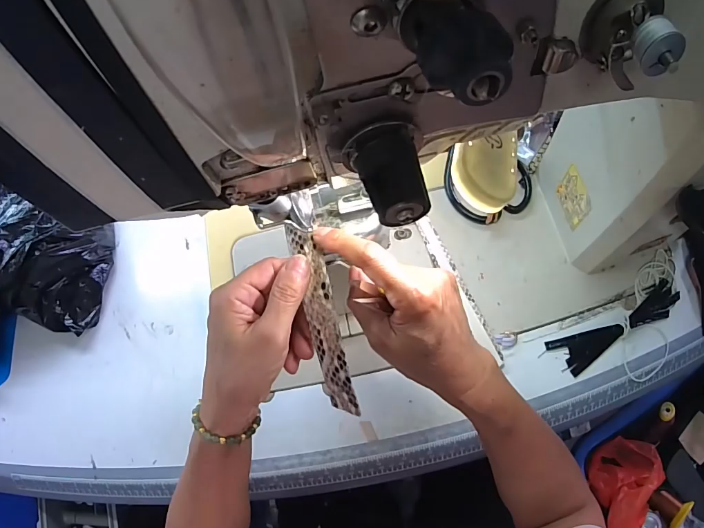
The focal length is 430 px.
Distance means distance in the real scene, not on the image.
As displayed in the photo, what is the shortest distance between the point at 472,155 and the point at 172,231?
44.2 centimetres

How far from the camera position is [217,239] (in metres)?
0.472

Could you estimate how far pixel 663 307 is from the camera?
391mm

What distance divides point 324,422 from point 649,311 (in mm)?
377

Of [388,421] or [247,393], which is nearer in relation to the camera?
[247,393]

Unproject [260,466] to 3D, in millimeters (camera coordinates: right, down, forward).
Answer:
(-84, 200, 378)

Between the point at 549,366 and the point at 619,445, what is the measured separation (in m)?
0.262

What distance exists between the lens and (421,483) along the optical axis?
0.590 meters

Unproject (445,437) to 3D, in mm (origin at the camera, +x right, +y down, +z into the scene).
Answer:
(94, 164, 378)

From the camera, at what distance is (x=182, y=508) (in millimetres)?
274

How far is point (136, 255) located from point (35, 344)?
20.2 centimetres

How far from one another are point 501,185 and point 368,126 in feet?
0.292

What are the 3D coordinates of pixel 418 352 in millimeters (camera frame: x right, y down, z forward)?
(41, 52, 250)

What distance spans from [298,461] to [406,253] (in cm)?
23.4

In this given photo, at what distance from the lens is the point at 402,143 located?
0.431 ft

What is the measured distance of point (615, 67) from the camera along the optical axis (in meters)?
0.104

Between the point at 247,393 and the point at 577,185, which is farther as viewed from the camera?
the point at 577,185

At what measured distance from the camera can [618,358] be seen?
0.377 m

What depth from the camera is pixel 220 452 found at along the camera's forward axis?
26.1cm

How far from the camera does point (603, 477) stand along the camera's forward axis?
460 millimetres
